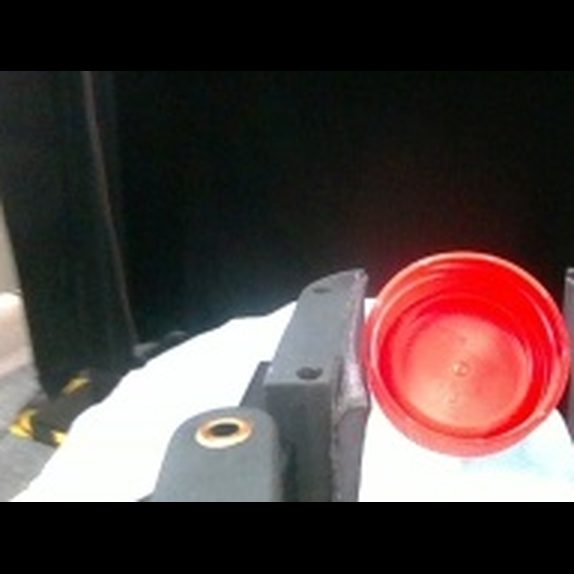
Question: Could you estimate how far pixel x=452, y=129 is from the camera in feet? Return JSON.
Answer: {"answer_ft": 4.1}

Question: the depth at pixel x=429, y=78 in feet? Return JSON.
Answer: {"answer_ft": 4.1}

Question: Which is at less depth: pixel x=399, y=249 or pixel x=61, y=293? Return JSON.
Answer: {"answer": "pixel x=399, y=249"}

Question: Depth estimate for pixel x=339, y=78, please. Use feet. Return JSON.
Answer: {"answer_ft": 4.5}

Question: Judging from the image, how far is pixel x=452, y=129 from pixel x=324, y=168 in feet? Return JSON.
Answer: {"answer_ft": 1.0}

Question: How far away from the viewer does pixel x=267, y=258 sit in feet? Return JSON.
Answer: {"answer_ft": 5.3}

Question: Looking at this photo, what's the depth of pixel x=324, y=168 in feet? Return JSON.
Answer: {"answer_ft": 4.7}

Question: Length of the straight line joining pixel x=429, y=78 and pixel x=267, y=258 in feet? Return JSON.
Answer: {"answer_ft": 1.9}

